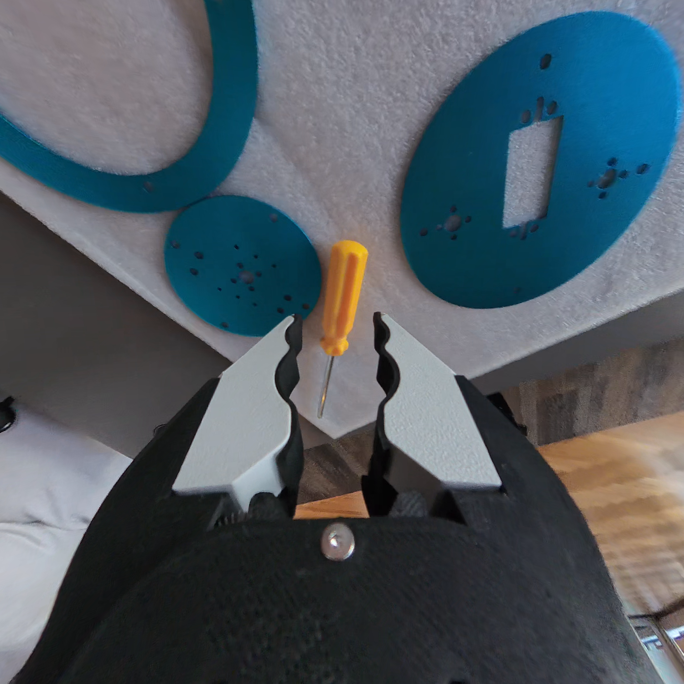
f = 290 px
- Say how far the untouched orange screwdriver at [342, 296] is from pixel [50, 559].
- Roughly 44.8 cm.
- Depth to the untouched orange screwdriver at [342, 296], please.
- Roughly 15.0 cm.
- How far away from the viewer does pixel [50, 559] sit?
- Roughly 31.7 cm.
